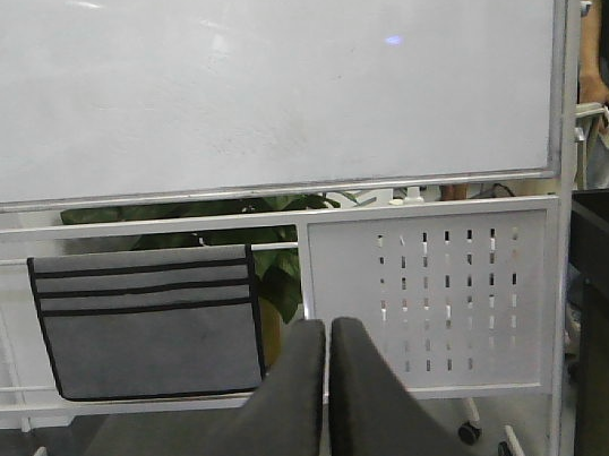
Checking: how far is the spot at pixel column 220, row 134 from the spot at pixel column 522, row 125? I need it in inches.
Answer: 19.5 inches
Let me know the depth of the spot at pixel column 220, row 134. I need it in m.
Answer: 0.939 metres
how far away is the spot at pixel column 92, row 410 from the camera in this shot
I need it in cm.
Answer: 109.1 centimetres
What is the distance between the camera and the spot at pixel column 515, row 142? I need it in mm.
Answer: 905 millimetres
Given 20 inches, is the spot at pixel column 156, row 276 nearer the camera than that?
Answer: no
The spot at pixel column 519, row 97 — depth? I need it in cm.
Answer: 88.4 centimetres
